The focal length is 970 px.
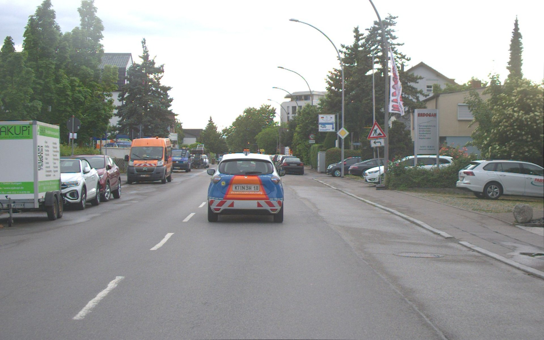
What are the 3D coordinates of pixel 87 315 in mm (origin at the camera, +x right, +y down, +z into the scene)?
(-1724, 1400, 9184)

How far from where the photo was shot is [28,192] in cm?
2213

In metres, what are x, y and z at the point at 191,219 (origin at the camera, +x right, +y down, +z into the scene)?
(-1.82, 1.21, 22.60)

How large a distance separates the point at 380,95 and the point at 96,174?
48484 millimetres

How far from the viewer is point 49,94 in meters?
45.5

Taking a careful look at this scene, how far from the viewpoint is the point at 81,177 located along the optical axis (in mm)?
27286

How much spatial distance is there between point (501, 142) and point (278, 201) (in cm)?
2324

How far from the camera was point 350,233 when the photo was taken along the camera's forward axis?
1920cm

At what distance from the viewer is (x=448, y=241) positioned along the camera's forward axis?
1850 cm

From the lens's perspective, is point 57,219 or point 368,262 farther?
point 57,219

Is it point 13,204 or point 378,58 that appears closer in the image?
point 13,204

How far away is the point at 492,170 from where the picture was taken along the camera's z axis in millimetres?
35062

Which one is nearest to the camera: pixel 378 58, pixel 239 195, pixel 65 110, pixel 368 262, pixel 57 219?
pixel 368 262

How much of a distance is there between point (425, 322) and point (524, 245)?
8982 mm

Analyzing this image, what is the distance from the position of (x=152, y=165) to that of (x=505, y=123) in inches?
751

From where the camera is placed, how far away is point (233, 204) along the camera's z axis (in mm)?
20819

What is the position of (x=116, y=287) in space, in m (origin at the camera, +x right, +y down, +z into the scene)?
(-1.78, 1.39, 11.23)

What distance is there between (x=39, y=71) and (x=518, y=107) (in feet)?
66.1

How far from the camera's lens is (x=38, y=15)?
46.4 meters

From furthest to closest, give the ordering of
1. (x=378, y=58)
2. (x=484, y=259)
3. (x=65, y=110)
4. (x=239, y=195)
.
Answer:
1. (x=378, y=58)
2. (x=65, y=110)
3. (x=239, y=195)
4. (x=484, y=259)

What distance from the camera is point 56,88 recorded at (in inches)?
1786

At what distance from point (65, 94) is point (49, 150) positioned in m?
23.0

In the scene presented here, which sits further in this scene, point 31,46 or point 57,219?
point 31,46
